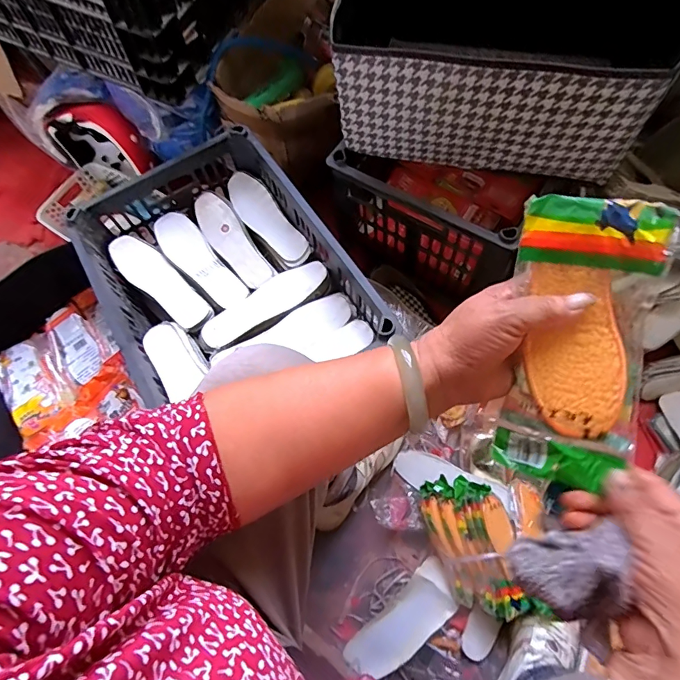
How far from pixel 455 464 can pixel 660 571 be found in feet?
1.794

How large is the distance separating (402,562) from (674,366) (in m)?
0.593

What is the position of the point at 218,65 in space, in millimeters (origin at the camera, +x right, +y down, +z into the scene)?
(-231, -523, 834)

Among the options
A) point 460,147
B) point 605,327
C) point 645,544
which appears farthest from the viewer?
point 460,147

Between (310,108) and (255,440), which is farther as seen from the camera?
(310,108)

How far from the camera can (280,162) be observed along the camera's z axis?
0.862 meters

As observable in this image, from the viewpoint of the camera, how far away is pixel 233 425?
293 mm

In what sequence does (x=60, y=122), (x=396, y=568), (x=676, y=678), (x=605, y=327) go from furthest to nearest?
(x=60, y=122), (x=396, y=568), (x=605, y=327), (x=676, y=678)

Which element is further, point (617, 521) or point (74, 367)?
point (74, 367)

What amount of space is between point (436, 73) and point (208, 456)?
0.539 meters

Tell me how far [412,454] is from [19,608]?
67.8cm

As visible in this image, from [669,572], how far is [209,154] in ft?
2.668

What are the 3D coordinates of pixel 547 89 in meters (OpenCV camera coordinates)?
(0.255, -0.308, 0.537)

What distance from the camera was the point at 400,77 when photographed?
1.888ft

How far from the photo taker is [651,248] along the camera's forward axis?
0.906 feet

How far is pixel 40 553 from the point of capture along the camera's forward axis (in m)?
0.189

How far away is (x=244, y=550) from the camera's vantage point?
0.377 m

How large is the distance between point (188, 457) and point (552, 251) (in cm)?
28.0

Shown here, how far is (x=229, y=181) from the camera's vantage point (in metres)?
0.823

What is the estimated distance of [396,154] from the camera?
70.2 centimetres

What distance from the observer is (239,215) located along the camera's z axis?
80.9cm

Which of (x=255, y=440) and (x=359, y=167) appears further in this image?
(x=359, y=167)

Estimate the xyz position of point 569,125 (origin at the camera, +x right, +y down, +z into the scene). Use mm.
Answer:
(300, -281, 572)
